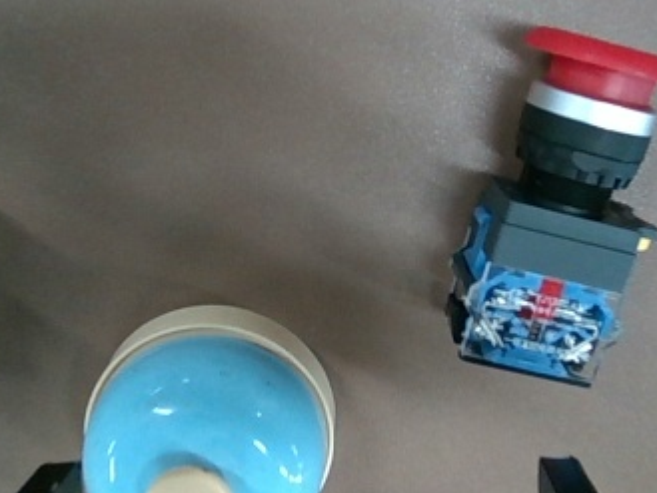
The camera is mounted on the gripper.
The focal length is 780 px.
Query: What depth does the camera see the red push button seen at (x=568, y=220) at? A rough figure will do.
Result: 7 in.
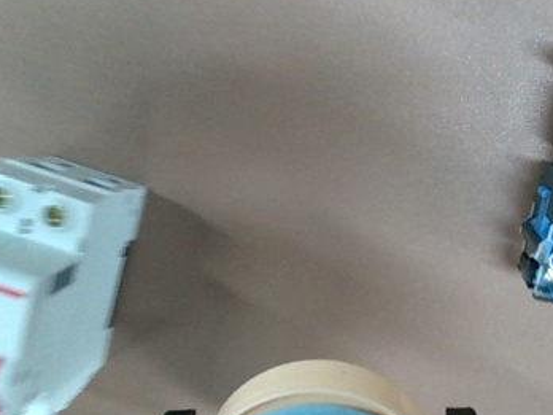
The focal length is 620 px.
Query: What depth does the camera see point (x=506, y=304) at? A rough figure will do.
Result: 8 in.
